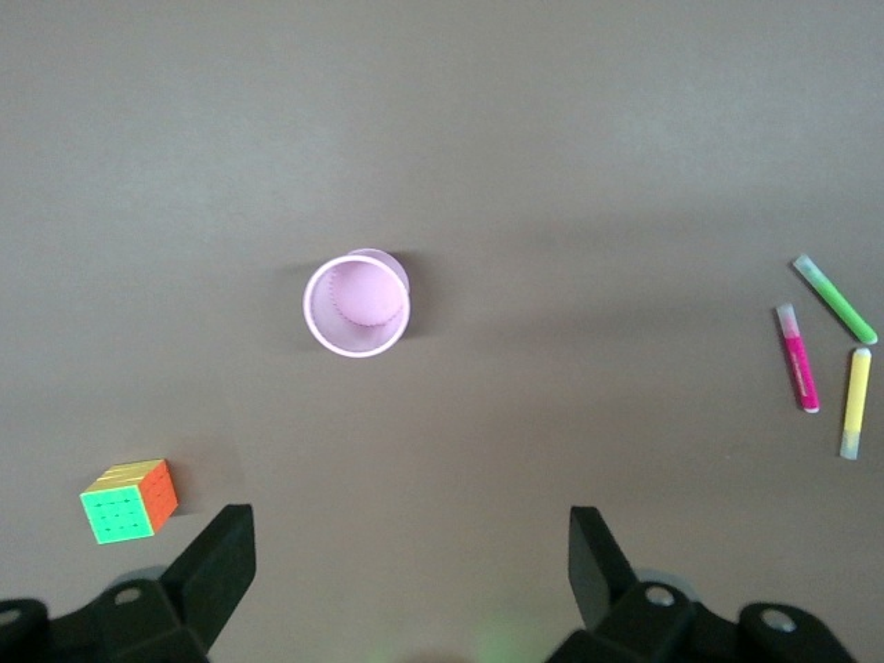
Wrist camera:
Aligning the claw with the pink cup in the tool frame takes 8.2 centimeters to the left and 6.2 centimeters up.
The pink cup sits 55.2 centimeters from the camera.
